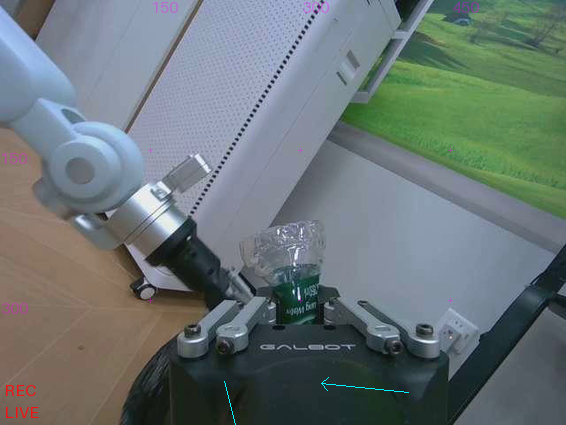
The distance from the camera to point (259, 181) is 97.3 centimeters.
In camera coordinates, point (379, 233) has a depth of 110.8 centimeters.
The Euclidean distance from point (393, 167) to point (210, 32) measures 72.2 centimeters.
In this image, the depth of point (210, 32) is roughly 106.7 centimeters.
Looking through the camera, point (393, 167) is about 113.4 centimeters away.
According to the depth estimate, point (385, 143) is 117.4 centimeters from the camera.
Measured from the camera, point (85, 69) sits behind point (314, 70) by 67.1 centimeters.
